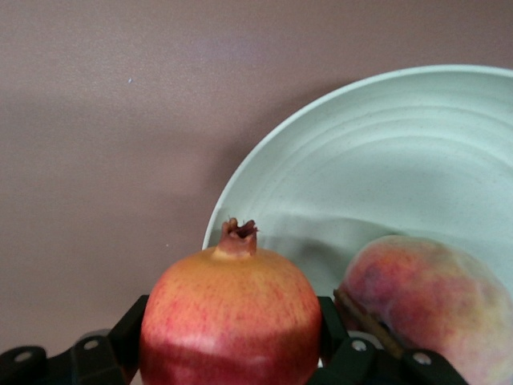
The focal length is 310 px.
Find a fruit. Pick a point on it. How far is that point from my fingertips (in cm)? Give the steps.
Where the fingertips would meet: pixel (238, 306), depth ≈ 16.4 cm
Fruit: pixel (232, 314), depth ≈ 10.4 cm
Forward = object depth − fingertip depth = 10.4 − 16.4 = -6.0 cm
Right of the fingertips ≈ 0.2 cm
Down from the fingertips ≈ -1.9 cm
Straight-line distance = √(forward² + right² + down²) = √((-6.0)² + 0.2² + (-1.9)²) = 6.3 cm
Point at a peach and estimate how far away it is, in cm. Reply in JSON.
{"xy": [438, 300], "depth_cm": 13.0}
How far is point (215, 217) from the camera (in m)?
0.170
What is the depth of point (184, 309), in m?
0.107
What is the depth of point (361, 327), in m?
0.139
